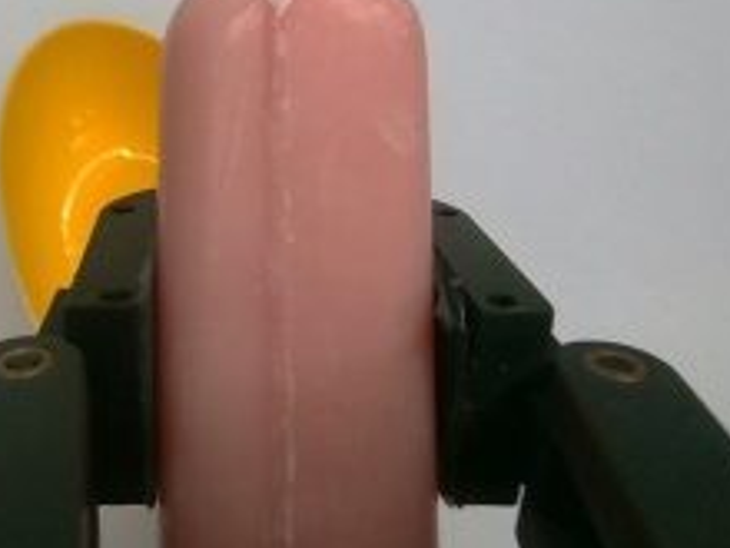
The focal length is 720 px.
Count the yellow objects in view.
One
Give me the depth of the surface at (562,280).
Roughly 26.8 centimetres from the viewpoint.
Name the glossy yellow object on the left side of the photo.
A yellow bowl
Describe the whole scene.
A long, smooth pink object with a lengthwise seam is held upright in the frame between two black gripper fingers. Behind it on the left is part of a glossy yellow bowl. The background is a plain, pale grey surface.
